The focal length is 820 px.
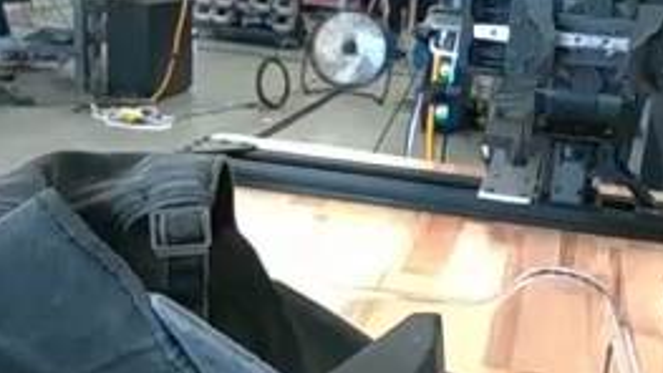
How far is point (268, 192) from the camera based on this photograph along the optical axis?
0.815 metres

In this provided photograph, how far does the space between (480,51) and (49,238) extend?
43.3 centimetres

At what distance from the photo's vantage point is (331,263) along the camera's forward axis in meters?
0.653

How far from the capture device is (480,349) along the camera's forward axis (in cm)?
51.6

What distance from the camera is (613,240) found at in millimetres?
709

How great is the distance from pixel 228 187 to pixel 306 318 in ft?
0.214

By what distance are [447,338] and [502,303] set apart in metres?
0.072

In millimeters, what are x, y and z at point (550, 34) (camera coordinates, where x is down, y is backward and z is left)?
(-110, -573, -157)

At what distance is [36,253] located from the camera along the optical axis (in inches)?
9.15

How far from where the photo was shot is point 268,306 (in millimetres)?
355

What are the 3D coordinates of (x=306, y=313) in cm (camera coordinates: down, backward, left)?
(5.5, -36.5, 0.9)

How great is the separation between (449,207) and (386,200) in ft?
0.198

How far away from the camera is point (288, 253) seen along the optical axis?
66.8 cm

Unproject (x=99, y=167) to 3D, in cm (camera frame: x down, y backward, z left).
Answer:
(-0.7, -34.4, 8.7)

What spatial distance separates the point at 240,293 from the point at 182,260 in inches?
1.24

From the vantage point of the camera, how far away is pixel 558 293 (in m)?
0.598

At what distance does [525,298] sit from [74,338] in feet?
1.358

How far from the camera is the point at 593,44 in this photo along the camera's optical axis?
22.37 inches
